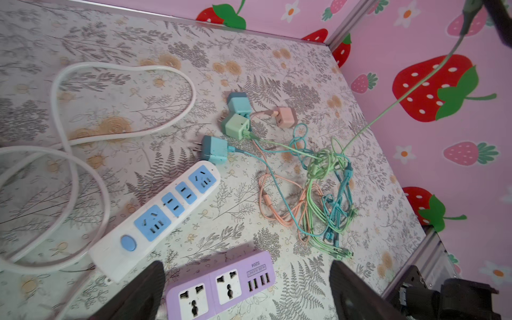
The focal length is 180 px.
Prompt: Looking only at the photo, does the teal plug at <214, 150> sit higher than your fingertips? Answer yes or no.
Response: yes

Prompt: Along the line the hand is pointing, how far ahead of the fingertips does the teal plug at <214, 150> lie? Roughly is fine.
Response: 23cm

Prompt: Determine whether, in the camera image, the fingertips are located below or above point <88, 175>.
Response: below

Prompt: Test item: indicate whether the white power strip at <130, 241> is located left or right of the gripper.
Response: left

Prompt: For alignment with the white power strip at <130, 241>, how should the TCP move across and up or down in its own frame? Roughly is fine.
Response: 15cm to the left / 9cm down

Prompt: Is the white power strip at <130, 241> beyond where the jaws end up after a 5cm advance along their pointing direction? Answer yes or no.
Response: yes

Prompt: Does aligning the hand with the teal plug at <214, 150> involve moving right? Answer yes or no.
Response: no

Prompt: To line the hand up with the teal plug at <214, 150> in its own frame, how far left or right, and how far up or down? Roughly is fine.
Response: 6cm to the left / 3cm down

